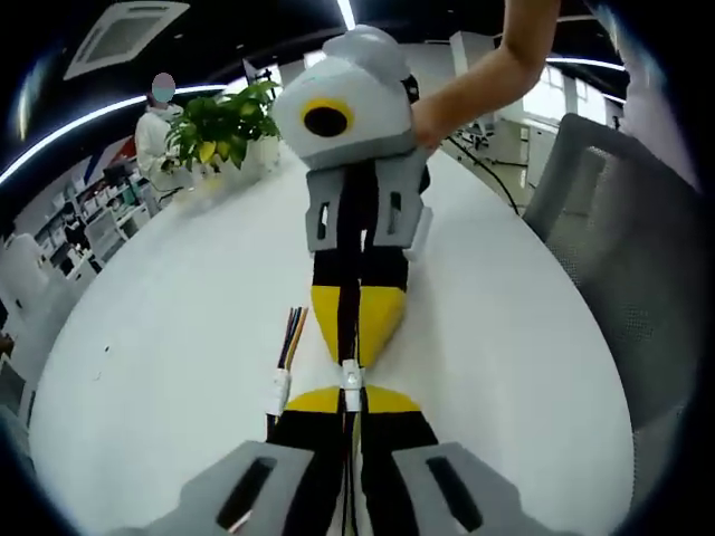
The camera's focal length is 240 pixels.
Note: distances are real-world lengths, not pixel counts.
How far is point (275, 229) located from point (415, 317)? 24.3 centimetres
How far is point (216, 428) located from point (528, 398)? 21.2 centimetres
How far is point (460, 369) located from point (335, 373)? 8.2 centimetres
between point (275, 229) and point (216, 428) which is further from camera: point (275, 229)
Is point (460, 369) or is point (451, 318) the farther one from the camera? point (451, 318)
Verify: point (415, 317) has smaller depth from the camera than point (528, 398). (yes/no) no
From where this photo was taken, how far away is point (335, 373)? 14.7 centimetres
